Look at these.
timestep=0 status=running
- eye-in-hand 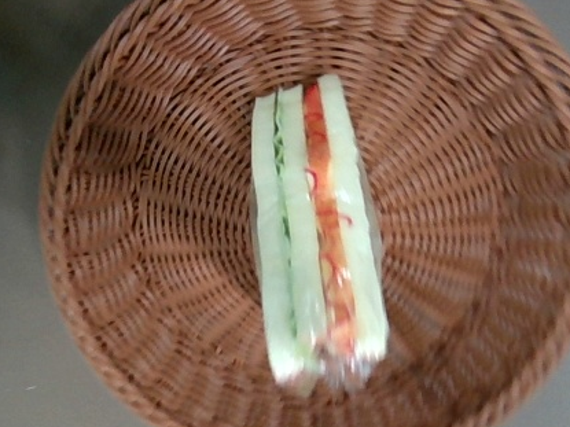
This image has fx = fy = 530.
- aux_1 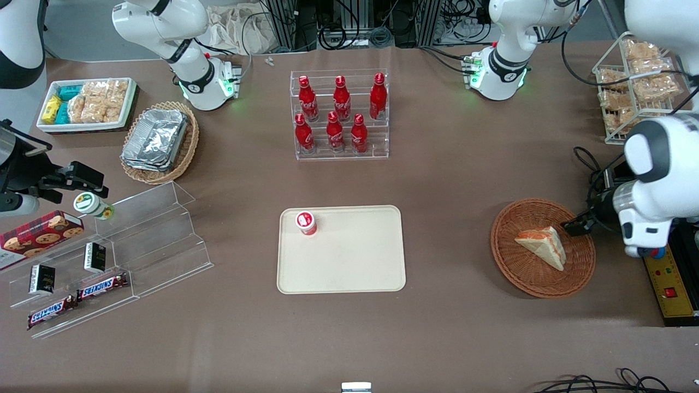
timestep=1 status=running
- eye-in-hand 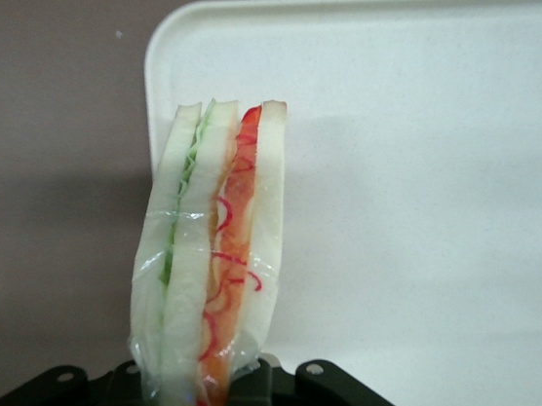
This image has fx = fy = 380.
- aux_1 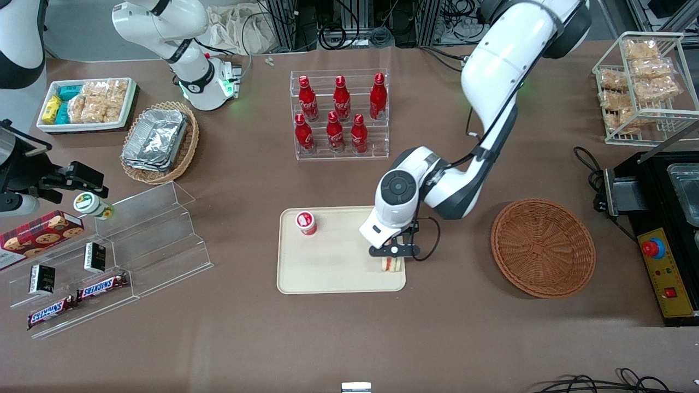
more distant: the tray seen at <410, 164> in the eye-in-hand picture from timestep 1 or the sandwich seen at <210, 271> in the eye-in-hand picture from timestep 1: The tray
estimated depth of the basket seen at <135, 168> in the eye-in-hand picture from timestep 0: 31.1 centimetres
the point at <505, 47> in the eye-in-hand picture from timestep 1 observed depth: 20.7 centimetres
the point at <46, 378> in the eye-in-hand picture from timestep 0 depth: 36.2 centimetres
